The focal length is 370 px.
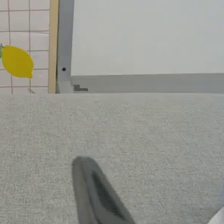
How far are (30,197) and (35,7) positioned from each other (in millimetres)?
691

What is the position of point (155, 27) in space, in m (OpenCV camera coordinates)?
(0.119, -0.241, 1.154)

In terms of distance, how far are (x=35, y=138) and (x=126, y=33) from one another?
0.834 m

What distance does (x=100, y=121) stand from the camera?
0.408m

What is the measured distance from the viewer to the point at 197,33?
119.0 centimetres

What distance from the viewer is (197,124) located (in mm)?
427

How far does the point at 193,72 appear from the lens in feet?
4.120

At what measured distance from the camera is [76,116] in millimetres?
416

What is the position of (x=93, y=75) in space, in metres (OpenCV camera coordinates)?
(-0.059, -0.114, 1.196)

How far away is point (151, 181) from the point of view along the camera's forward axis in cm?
32.3

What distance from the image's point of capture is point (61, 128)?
0.386 m

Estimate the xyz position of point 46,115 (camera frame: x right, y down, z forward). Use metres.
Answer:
(-0.071, 0.004, 0.408)

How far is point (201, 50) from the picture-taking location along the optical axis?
4.009 feet

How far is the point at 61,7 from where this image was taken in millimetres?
1047
